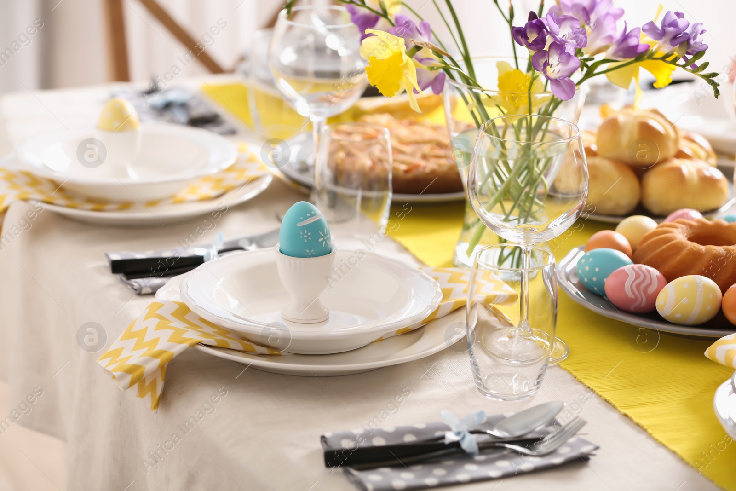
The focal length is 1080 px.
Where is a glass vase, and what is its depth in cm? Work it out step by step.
Location: (485, 110)
Edge pixels: (452, 261), (511, 58)
Apparent size = √((511 - 452)² + (261 - 58)²) = 211 px
Real size ≈ 21.3 cm
Depth = focal length · real size / apparent size = 1080 · 21.3 / 211 = 109.0 cm
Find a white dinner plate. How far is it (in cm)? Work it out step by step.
Location: (350, 358)
Edge pixels: (196, 345), (461, 338)
Apparent size = √((461 - 196)² + (345 - 338)²) = 265 px
Real size ≈ 21.7 cm
Depth = focal length · real size / apparent size = 1080 · 21.7 / 265 = 88.4 cm
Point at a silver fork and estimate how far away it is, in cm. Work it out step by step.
Location: (518, 447)
Edge pixels: (353, 467), (584, 423)
Apparent size = √((584 - 353)² + (467 - 423)²) = 235 px
Real size ≈ 17.6 cm
Depth = focal length · real size / apparent size = 1080 · 17.6 / 235 = 80.9 cm
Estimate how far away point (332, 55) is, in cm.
135.1
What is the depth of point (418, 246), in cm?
116.3
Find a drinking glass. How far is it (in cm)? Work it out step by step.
Location: (529, 187)
Edge pixels: (525, 115), (554, 362)
Apparent size = √((554 - 525)² + (362 - 115)²) = 249 px
Real size ≈ 21.9 cm
Depth = focal length · real size / apparent size = 1080 · 21.9 / 249 = 95.0 cm
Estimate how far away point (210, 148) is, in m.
1.33
